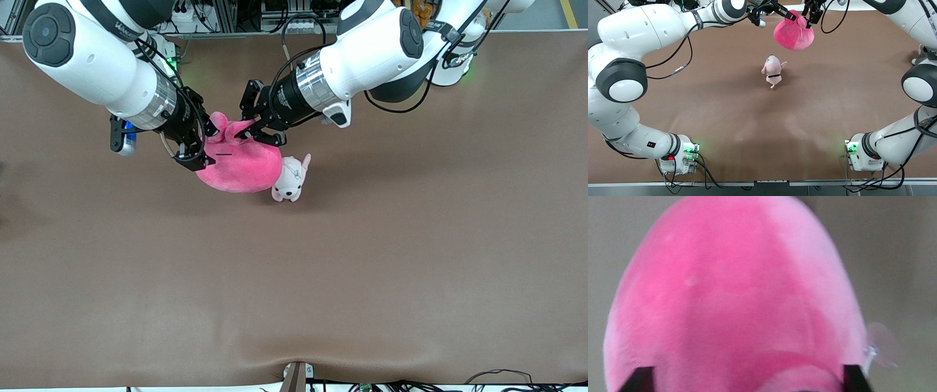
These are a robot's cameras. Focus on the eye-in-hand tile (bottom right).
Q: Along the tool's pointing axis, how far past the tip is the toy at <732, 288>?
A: 0.5 centimeters
